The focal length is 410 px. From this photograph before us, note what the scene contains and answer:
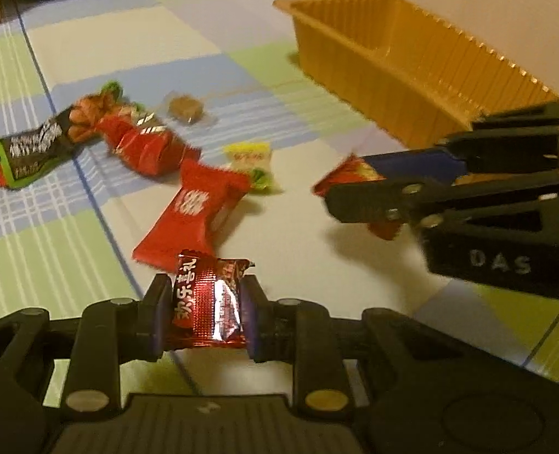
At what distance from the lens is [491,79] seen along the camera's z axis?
0.393 meters

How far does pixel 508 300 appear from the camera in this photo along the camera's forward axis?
0.805 feet

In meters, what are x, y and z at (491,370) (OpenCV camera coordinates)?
(0.043, 0.029, 0.071)

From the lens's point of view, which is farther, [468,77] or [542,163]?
[468,77]

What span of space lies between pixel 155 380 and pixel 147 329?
0.088 m

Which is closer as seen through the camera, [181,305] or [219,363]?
[181,305]

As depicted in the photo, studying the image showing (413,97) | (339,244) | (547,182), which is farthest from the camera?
(413,97)

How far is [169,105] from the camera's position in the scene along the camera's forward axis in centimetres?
29.3

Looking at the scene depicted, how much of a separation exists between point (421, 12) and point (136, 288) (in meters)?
0.432

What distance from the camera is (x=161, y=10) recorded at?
1.401 ft

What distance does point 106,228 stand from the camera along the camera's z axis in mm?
224

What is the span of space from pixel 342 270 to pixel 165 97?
19.1 centimetres

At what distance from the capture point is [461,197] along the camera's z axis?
130 mm

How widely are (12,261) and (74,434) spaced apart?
18.2cm

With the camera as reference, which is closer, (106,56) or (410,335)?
(410,335)

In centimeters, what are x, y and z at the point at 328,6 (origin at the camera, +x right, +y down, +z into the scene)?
(5.6, -21.5, 36.5)

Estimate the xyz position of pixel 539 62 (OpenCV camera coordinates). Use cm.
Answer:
(32.3, -18.0, 39.2)

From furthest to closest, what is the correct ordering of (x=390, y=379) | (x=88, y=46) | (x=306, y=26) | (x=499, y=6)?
(x=499, y=6) > (x=88, y=46) > (x=306, y=26) > (x=390, y=379)

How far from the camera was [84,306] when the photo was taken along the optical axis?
0.620 feet

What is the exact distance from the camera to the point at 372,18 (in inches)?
16.68

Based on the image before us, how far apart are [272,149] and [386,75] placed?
104 millimetres

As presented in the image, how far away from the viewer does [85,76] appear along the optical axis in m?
0.316

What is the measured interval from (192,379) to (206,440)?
132 mm
